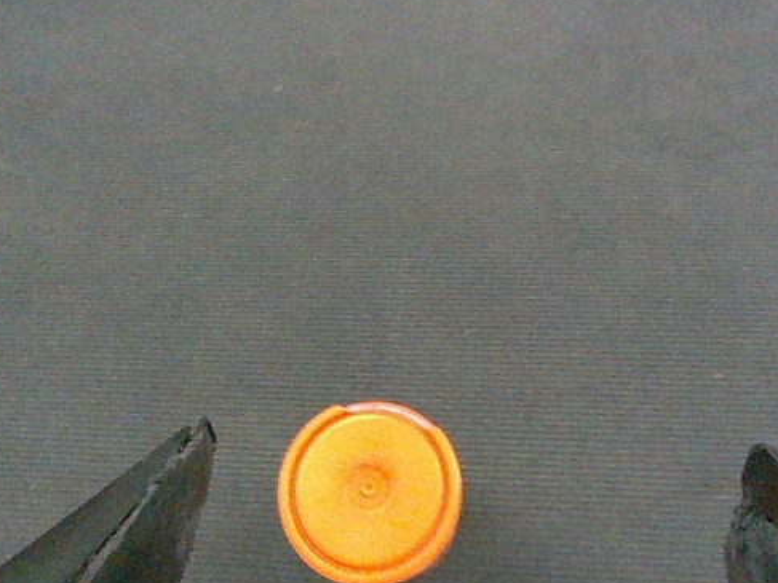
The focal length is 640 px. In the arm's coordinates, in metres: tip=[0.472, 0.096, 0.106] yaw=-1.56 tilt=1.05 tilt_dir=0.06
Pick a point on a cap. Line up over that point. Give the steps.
Cap: pixel (371, 495)
Going straight down, the gripper lands at: (456, 531)
Gap right in the picture: about -0.021 m
Gap up in the picture: about 0.008 m
Picture right, in the arm's axes = (cos(yaw), sin(yaw)) = (cos(-1.56), sin(-1.56)) = (0.011, -1.000)
Picture up, in the arm's axes = (-sin(yaw), cos(yaw)) = (1.000, 0.011)
Move = gap right * picture right + gap up * picture up = -0.021 * (0.011, -1.000) + 0.008 * (1.000, 0.011) = (0.008, 0.021) m
New position = tip + move = (0.472, 0.096) + (0.008, 0.021) = (0.480, 0.117) m
Length of the move = sqrt(0.008^2 + 0.021^2) = 0.022 m
Already lined up (within 0.02 m)? 0.022 >= 0.02, so no
